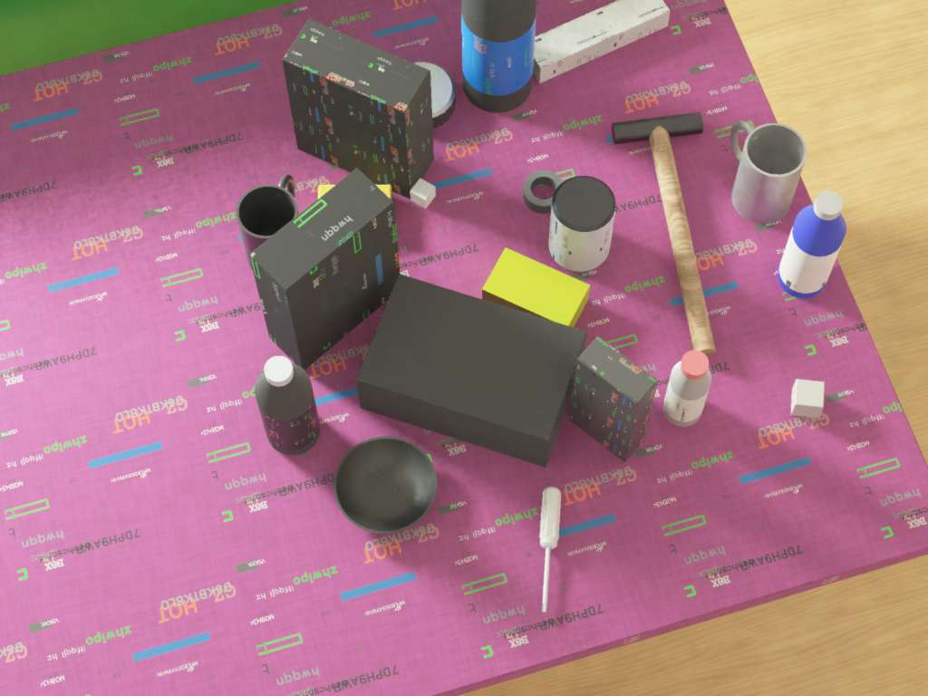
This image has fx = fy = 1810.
Question: please estimate depth for the box at (470, 370)
Answer: That's 2.03 metres.

Question: What distance is there between the box at (470, 370) and the hammer at (674, 210)?
Answer: Estimated: 0.35 metres.

Question: The can at (581, 223) is less than 1 metre from camera, true? Answer yes or no.
Answer: No

Question: Tell me the distance between the point at (516, 421) and the can at (581, 223).
Answer: The distance is about 0.25 metres.

Question: how far away is the point at (630, 2) from the camera in this shot
Answer: I'd say 2.29 metres.

Question: Can you tell how far the point at (441, 383) is from the camera?
Answer: I'd estimate 2.02 metres.

